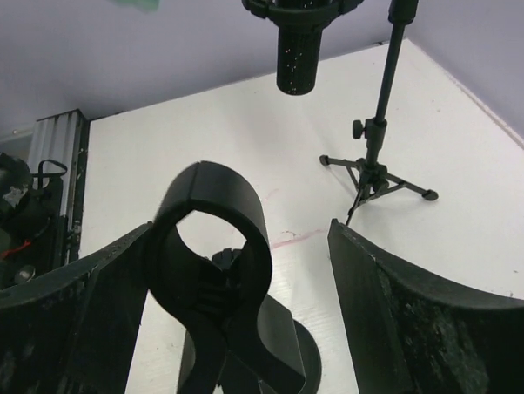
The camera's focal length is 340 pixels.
Is the gap between the fingertips and the black disc located at (x=307, y=343) smaller than 210 millimetres?
[A] Yes [B] No
B
